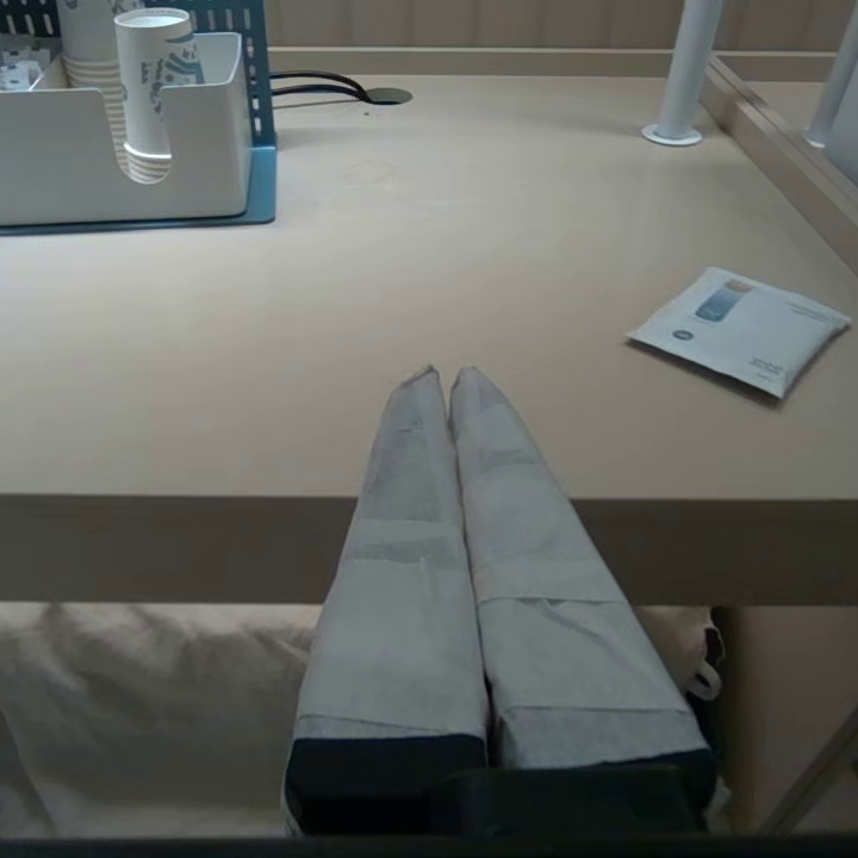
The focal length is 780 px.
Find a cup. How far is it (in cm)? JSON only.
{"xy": [159, 69], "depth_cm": 53.7}
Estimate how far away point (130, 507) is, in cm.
39.2
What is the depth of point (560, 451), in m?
0.409
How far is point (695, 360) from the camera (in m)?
0.459
